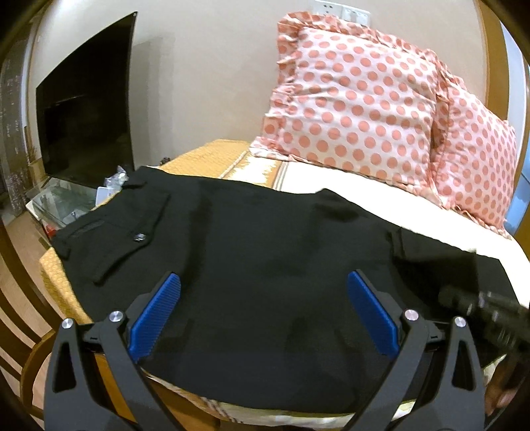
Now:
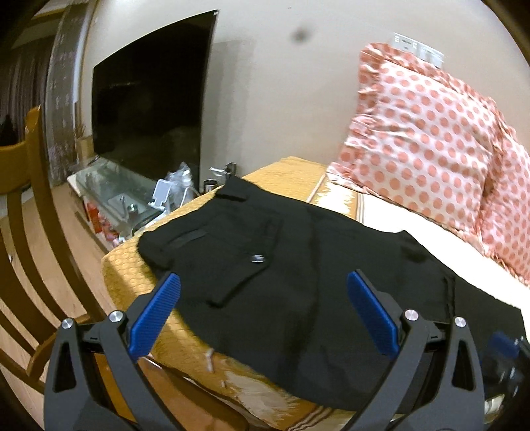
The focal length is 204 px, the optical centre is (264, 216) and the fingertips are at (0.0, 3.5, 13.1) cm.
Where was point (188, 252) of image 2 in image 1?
[84, 241]
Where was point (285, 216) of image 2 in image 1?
[177, 193]
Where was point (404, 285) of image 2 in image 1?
[323, 248]
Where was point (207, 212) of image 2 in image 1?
[110, 203]
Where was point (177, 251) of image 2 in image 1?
[75, 241]
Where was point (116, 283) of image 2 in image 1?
[53, 285]
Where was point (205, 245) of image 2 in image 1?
[100, 232]
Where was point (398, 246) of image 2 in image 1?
[311, 205]
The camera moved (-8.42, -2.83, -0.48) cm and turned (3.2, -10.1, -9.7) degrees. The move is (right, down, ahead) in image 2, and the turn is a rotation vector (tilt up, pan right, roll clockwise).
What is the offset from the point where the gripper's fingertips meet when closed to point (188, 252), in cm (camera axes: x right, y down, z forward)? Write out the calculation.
In image 1: (84, 241)
Lens distortion: too large to triangulate
Depth by eye ~ 17.7 cm
Right of the camera ~ -7.1 cm
Down from the camera ~ 3.3 cm
From the fingertips = (right, down, depth) - fingertips = (-7.1, 3.3, 17.7) - (0.0, 3.5, 13.1) = (-7.1, -0.2, 4.6) cm
Between the fingers? no
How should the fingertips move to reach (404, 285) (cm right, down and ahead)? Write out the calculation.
In image 1: (323, 248)
Lens distortion: too large to triangulate
Depth by eye ~ 20.1 cm
Right of the camera ~ 17.6 cm
Down from the camera ~ 8.7 cm
From the fingertips = (right, down, depth) - fingertips = (17.6, 8.7, 20.1) - (0.0, 3.5, 13.1) = (17.6, 5.2, 7.0) cm
Between the fingers? no
